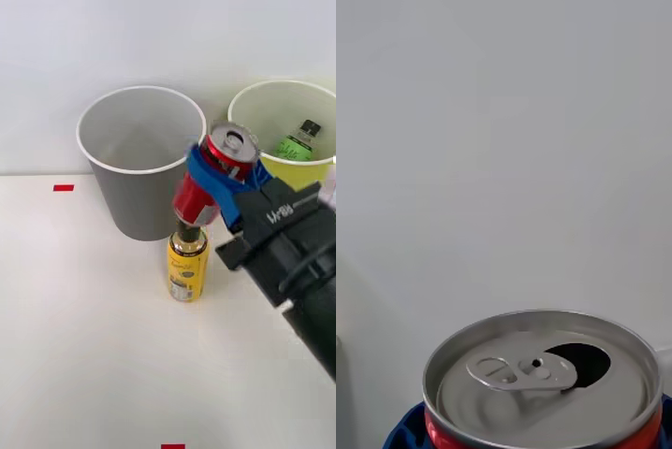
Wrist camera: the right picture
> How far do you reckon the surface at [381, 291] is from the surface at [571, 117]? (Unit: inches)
roughly 17.6 inches
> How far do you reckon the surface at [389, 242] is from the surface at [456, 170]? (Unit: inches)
roughly 7.7 inches
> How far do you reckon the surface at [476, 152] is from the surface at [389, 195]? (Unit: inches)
roughly 7.2 inches
